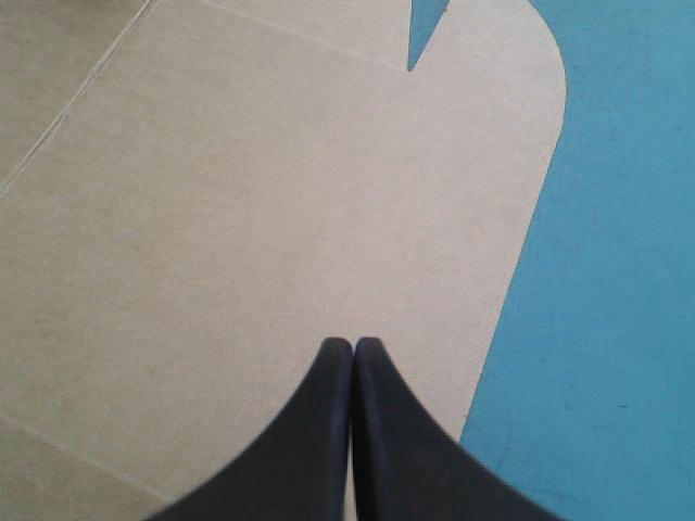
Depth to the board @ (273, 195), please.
Around 30.5 centimetres.
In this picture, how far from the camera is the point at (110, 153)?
Around 31.2 centimetres.
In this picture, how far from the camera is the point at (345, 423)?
Around 8.8 centimetres.
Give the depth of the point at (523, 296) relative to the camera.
Around 28.6 centimetres.
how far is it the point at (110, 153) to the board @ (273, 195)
Around 9.8 centimetres.
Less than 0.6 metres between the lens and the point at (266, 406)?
Yes.
